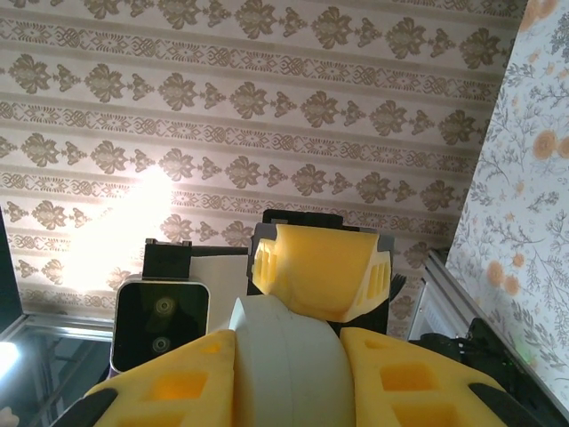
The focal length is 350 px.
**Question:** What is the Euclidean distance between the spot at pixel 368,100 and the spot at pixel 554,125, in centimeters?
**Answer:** ~30.2 centimeters

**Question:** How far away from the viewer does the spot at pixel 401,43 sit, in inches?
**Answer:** ~24.5 inches

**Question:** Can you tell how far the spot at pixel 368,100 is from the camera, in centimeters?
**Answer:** ~66.0 centimeters

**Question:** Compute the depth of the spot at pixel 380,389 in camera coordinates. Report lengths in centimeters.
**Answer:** ~6.2 centimeters

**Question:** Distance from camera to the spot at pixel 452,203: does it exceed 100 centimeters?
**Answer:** no

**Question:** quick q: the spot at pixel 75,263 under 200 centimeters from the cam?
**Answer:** yes

